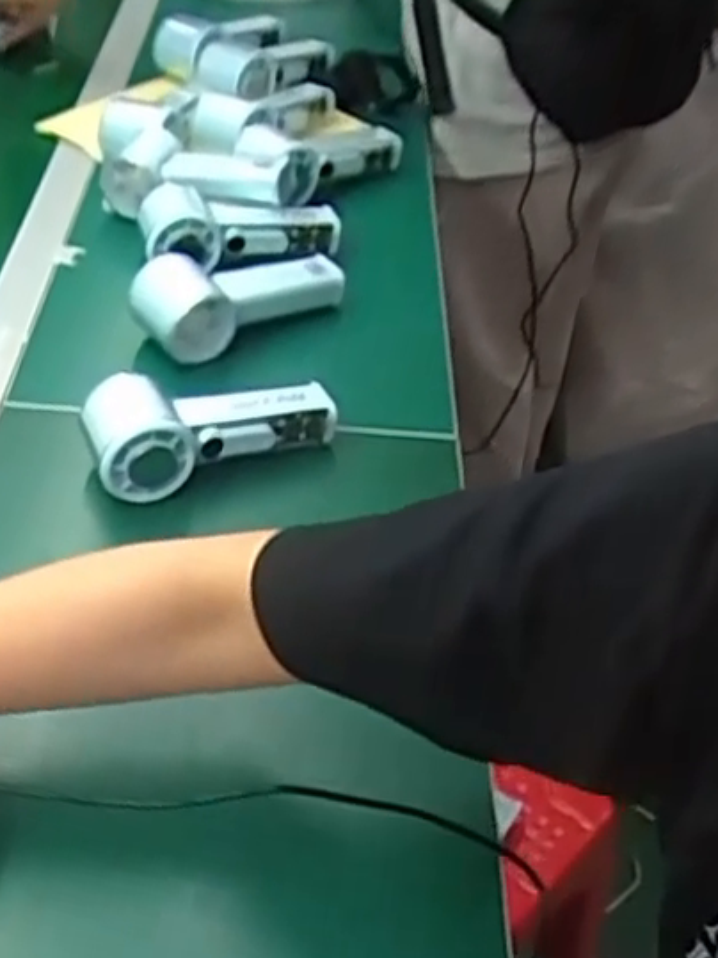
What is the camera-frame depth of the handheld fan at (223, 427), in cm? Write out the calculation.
Opposite edges: (94, 464), (325, 388)
Real span across the line of sight: about 14.5 cm
Span in pixels = sqrt((325 - 94)^2 + (464 - 388)^2) = 243 px
Focal length: about 1090 px
Distance from the camera = focal length * real span / span in pixels = 1090 * 14.5 / 243 = 65.0 cm
